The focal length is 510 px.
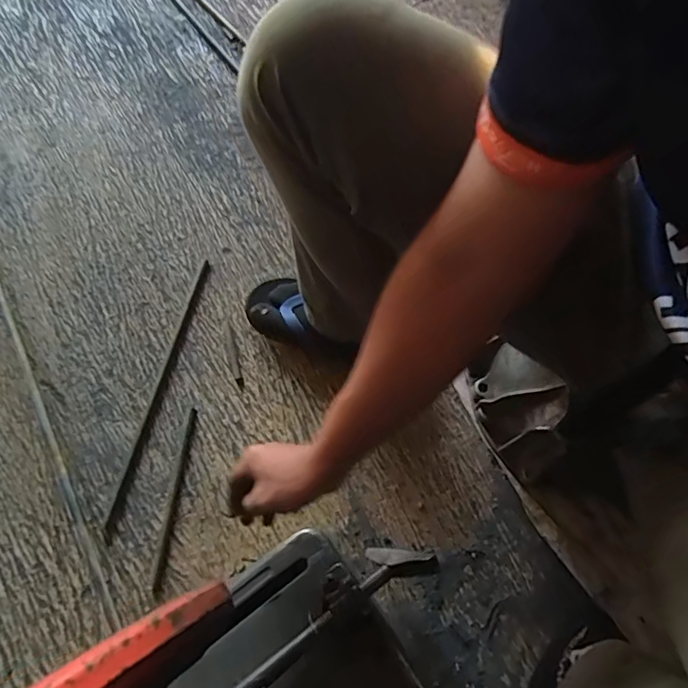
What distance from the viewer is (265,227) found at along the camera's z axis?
2.740ft

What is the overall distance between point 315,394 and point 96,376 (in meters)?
0.31

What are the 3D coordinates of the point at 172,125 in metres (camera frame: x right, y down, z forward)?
(-0.308, -0.392, 0.924)

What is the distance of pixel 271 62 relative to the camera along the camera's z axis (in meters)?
0.33

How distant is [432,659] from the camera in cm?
58.4

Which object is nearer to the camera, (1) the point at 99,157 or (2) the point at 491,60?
(2) the point at 491,60

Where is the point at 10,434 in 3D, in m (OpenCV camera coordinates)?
(-0.453, 0.124, 0.698)

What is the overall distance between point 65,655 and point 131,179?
2.299ft

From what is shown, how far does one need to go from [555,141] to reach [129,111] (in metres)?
0.91

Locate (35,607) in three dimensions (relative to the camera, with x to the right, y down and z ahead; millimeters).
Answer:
(-369, 315, 613)

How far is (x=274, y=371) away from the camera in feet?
2.41

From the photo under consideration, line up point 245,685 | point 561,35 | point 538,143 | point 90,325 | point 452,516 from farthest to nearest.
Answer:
point 90,325, point 452,516, point 245,685, point 538,143, point 561,35

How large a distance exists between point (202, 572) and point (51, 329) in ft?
1.38

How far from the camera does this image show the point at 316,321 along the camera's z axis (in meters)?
0.61

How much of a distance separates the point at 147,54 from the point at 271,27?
0.82m

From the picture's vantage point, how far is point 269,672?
1.632ft

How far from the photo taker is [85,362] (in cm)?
73.8

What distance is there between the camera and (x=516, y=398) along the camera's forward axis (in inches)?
24.37

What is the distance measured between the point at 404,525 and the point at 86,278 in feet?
1.96

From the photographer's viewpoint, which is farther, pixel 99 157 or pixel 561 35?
pixel 99 157

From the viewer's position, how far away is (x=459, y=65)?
351 mm

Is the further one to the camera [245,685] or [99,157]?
[99,157]

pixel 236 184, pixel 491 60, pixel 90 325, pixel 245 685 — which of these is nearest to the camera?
pixel 491 60
